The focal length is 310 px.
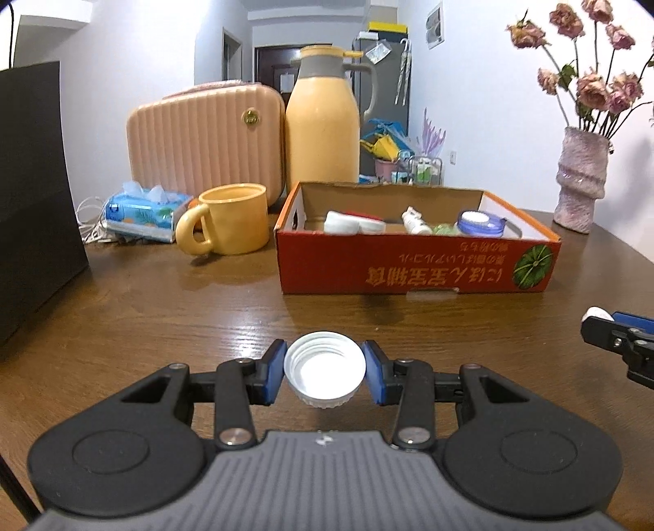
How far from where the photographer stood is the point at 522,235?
36.2 centimetres

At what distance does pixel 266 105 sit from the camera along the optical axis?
454 millimetres

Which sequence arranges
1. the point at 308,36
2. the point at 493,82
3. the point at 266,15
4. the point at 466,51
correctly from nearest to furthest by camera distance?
the point at 493,82 → the point at 466,51 → the point at 266,15 → the point at 308,36

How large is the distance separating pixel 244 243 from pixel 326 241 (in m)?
0.158

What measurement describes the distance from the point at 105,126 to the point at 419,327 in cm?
340.6

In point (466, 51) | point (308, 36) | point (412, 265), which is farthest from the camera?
point (308, 36)

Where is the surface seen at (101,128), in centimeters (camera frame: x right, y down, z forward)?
(-229.7, -148.4, 223.4)

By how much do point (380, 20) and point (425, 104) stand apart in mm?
1689

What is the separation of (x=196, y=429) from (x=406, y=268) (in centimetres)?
23.5

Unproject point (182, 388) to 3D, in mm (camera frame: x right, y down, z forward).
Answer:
(-43, 34, 79)

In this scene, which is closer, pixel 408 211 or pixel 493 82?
pixel 408 211

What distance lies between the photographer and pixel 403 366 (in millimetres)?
104

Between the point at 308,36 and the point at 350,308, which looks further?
the point at 308,36

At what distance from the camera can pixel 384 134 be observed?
8.312 feet

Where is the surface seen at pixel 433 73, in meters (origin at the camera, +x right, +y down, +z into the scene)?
(0.839, -1.550, 1.902)

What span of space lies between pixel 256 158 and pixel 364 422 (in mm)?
455

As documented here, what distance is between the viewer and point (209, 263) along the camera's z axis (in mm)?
380

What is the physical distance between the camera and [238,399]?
0.250 feet

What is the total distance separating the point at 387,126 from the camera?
8.046 ft

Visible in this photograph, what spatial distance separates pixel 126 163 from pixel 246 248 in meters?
2.992

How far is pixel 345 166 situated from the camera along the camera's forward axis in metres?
0.527

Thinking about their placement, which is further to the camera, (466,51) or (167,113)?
(466,51)

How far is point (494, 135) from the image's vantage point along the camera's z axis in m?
1.239
